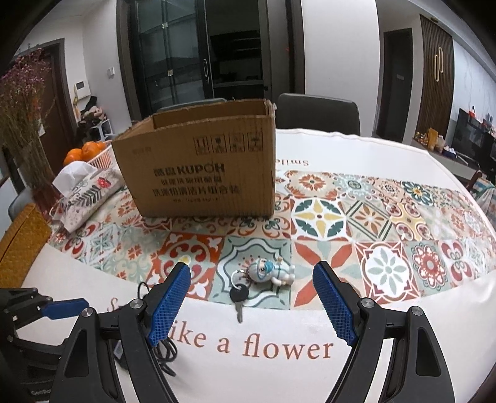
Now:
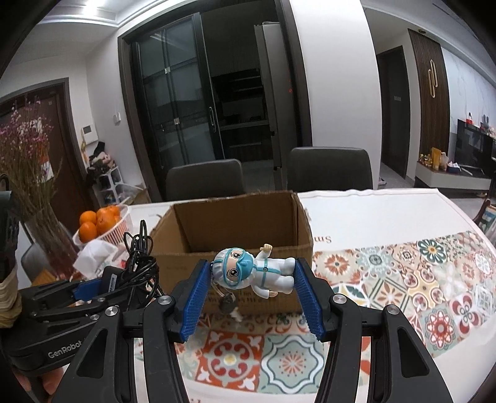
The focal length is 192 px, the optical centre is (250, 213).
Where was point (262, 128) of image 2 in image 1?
[257, 87]
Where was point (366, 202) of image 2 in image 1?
[350, 144]
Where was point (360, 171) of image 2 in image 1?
[347, 120]
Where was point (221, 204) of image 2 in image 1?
[197, 111]
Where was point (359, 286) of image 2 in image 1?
[334, 202]
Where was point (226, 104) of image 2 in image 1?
[223, 63]
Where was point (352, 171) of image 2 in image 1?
[339, 118]
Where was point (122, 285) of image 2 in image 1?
moved
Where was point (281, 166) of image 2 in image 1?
hidden
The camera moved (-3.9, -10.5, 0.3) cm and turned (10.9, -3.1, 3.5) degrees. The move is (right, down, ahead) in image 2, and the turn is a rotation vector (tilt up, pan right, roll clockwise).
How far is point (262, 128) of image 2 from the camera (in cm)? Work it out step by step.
In image 1: (257, 87)
Lens distortion: too large to triangulate
Estimated depth ≈ 308.1 cm
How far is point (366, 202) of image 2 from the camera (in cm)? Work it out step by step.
In image 1: (350, 144)
Lens distortion: too large to triangulate
Estimated depth ≈ 52.9 cm
